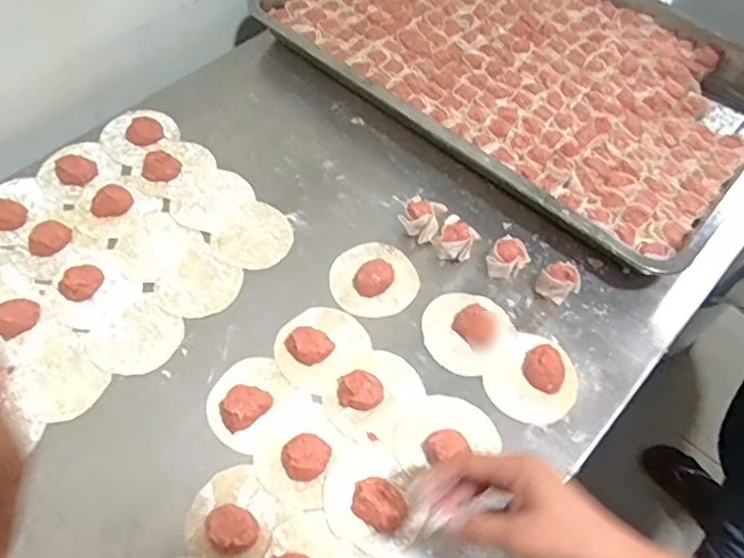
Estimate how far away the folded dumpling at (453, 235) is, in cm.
61.0
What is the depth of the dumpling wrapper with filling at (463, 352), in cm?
56.6
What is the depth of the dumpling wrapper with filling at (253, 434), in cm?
51.8
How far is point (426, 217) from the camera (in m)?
0.606
